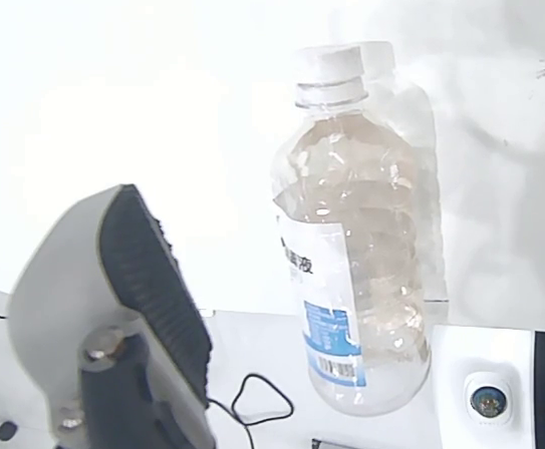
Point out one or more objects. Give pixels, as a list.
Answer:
- clear water bottle (354, 243)

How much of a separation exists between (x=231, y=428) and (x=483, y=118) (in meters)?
1.336

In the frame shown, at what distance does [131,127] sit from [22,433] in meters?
1.800

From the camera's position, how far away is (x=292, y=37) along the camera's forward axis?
23.6 centimetres

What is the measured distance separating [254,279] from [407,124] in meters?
0.144

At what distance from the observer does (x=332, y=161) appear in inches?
8.64

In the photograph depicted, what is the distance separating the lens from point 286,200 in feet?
0.722

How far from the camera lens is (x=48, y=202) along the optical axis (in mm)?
359

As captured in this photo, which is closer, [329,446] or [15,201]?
[15,201]

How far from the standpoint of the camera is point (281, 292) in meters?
0.316

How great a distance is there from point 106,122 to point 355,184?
169 mm

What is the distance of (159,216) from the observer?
0.325 meters

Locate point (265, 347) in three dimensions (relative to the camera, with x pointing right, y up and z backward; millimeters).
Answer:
(-15, -295, -1205)

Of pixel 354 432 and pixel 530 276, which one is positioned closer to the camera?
pixel 530 276

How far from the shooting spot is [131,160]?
31.3 cm

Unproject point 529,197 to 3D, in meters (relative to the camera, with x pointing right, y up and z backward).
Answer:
(0.128, 0.013, -0.221)

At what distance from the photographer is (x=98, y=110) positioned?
1.004 feet

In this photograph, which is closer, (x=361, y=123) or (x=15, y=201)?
(x=361, y=123)
